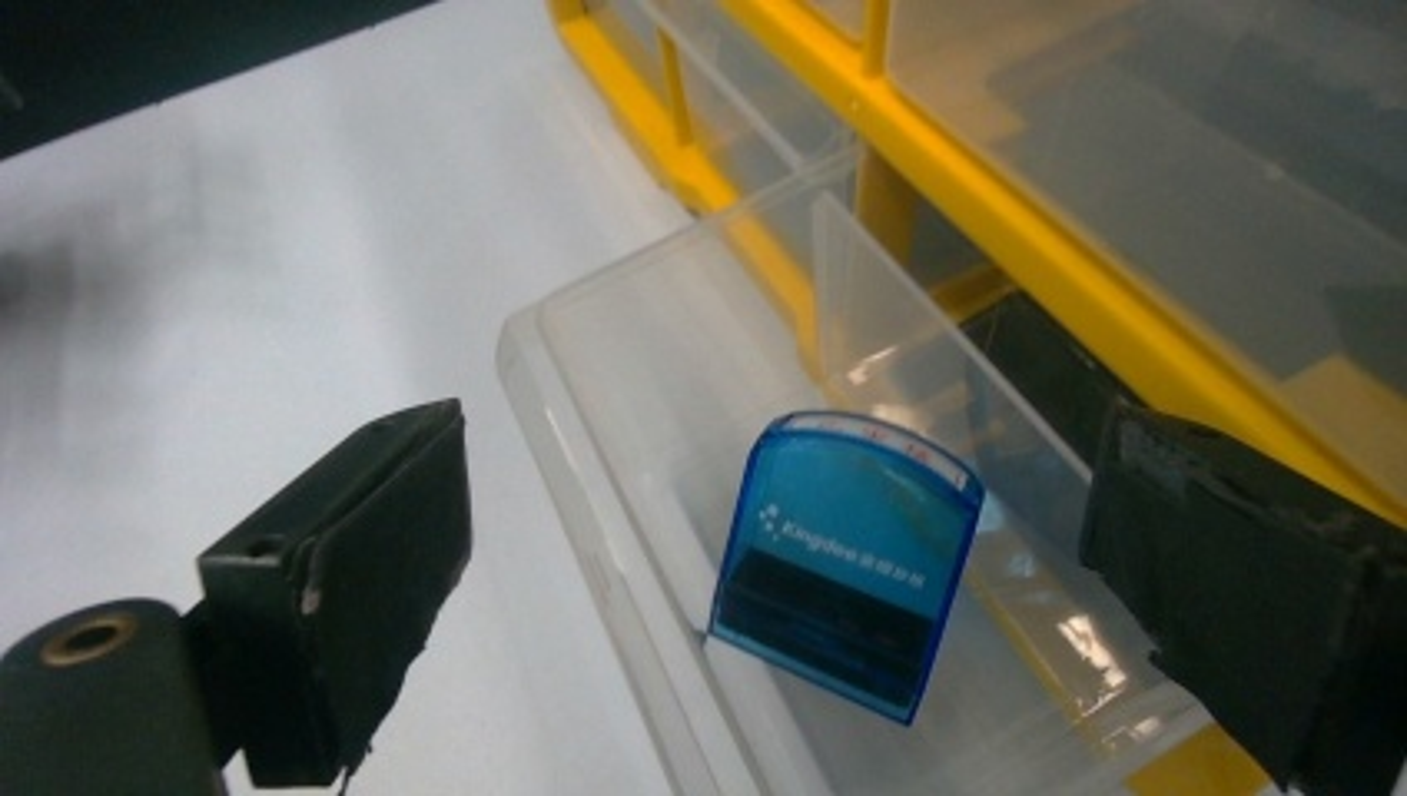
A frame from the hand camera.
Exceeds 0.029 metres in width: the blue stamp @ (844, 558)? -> Yes.
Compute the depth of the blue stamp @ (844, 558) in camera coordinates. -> 0.150 metres.
